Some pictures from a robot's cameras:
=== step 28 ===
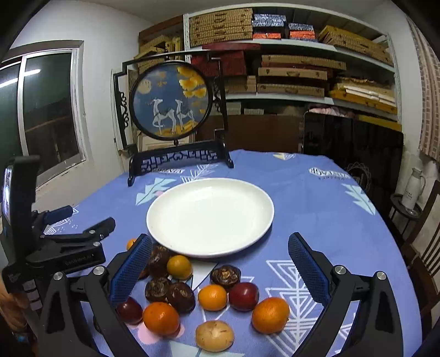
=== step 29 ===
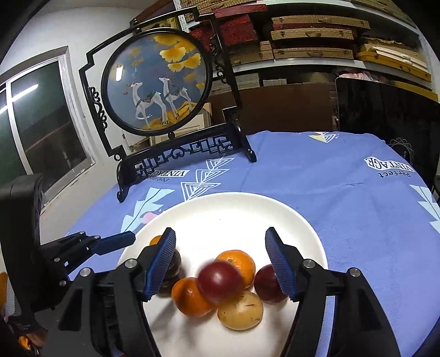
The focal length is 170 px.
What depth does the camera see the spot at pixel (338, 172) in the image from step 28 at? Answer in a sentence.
In camera coordinates, the spot at pixel (338, 172) in the image from step 28 has a depth of 50.5 cm.
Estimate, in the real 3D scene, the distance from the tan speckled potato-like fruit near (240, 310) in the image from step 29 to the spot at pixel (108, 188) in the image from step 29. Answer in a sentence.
A straight line from the tan speckled potato-like fruit near (240, 310) in the image from step 29 to the spot at pixel (108, 188) in the image from step 29 would be 141.7 cm long.
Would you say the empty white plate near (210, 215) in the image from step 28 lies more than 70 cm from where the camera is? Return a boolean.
False
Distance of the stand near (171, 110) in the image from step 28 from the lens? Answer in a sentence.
From where the picture was taken, the stand near (171, 110) in the image from step 28 is about 54.3 cm away.
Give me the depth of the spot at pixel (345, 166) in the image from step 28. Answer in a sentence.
The depth of the spot at pixel (345, 166) in the image from step 28 is 101.7 cm.
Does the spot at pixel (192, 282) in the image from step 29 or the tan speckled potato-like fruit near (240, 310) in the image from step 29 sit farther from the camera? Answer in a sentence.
For the spot at pixel (192, 282) in the image from step 29 versus the tan speckled potato-like fruit near (240, 310) in the image from step 29, the deeper object is the spot at pixel (192, 282) in the image from step 29.
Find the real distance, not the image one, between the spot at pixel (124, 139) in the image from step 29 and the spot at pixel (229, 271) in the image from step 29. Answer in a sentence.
The spot at pixel (124, 139) in the image from step 29 and the spot at pixel (229, 271) in the image from step 29 sit about 150.0 cm from each other.
